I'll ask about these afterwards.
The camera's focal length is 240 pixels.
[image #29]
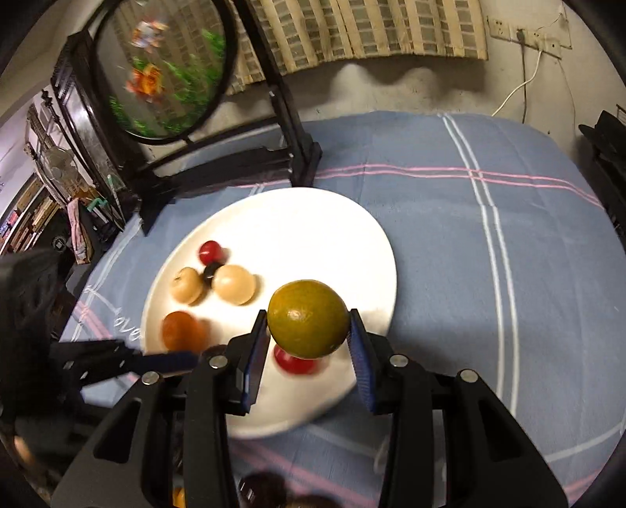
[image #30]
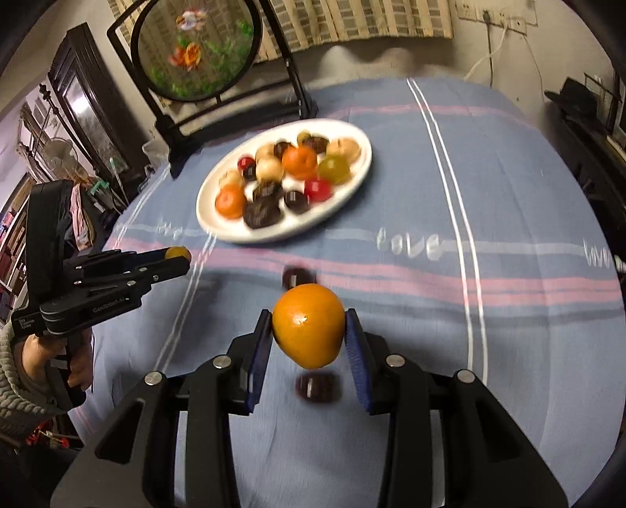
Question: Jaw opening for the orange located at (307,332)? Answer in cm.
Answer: 3.4 centimetres

